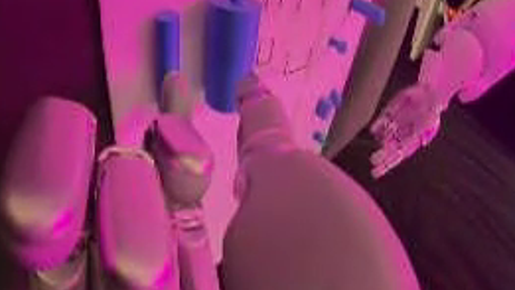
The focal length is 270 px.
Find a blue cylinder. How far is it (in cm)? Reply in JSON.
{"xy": [231, 20], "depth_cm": 14.3}
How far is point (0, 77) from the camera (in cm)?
9.6
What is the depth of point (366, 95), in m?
0.58
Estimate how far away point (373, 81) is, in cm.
57.8
